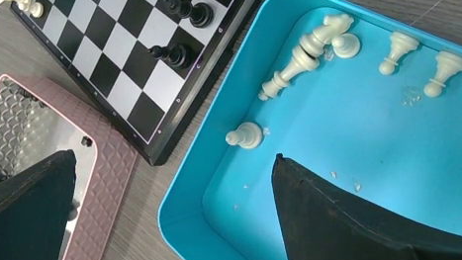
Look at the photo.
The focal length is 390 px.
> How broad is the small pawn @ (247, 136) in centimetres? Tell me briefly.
Just about 1.8 cm.
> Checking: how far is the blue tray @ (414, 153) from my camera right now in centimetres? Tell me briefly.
It's about 22.4 cm away.
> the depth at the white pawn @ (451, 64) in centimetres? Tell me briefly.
The white pawn @ (451, 64) sits about 20.2 cm away.
